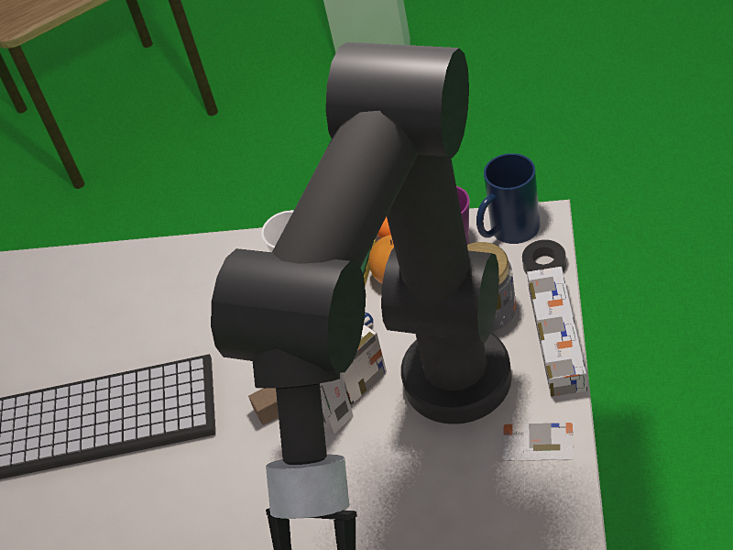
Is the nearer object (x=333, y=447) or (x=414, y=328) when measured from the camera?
(x=414, y=328)

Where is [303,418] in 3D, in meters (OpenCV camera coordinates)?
(-0.059, 0.136, 1.167)

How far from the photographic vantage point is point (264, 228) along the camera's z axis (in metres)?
1.741

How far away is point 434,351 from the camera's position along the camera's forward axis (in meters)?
1.511

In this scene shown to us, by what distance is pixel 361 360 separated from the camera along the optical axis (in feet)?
5.204

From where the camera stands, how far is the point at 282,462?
1195 mm

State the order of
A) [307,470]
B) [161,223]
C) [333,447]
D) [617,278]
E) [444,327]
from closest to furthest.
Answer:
1. [307,470]
2. [444,327]
3. [333,447]
4. [617,278]
5. [161,223]

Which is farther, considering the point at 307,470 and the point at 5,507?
the point at 5,507

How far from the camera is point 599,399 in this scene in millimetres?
2350

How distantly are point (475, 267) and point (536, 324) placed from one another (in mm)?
243

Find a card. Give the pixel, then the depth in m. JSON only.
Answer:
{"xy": [538, 442], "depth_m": 1.533}

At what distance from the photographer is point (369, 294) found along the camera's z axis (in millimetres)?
1741

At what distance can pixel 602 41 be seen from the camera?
3.040m

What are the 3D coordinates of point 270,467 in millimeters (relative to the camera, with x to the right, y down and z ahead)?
(-91, 183, 1173)

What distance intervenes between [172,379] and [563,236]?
0.582 metres

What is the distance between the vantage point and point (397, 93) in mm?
1183

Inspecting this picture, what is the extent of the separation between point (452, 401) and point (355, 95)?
0.502 metres

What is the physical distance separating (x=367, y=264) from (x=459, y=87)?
1.846ft
